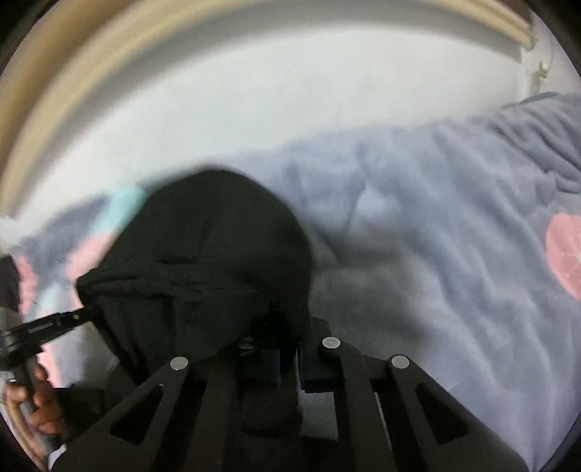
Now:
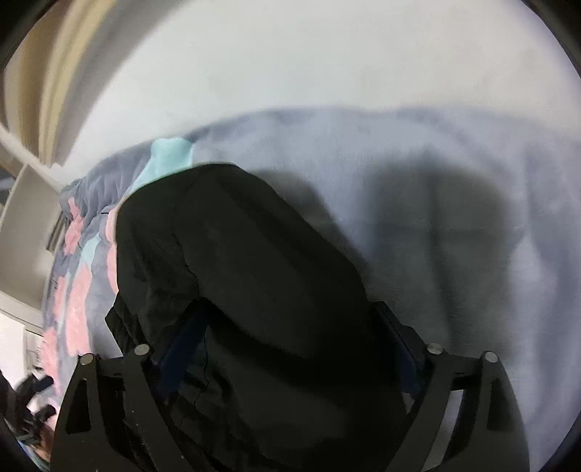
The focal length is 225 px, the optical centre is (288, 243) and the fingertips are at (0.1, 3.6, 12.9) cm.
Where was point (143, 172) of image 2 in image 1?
[100, 215]
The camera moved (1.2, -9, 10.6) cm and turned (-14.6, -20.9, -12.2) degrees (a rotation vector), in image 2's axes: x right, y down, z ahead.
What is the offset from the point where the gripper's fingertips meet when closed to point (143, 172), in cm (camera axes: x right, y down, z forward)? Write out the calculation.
In image 1: (100, 215)
Lens distortion: too large to triangulate
Depth ≈ 23.6 cm
Right of the camera ≈ -18.8 cm
Down from the camera ≈ -9.2 cm
From the fingertips = (right, down, depth) − fingertips = (-18.8, -9.2, 23.6) − (0.1, 3.6, 12.9) = (-18.9, -12.8, 10.7) cm
Would closing now pinch that exact spot? no
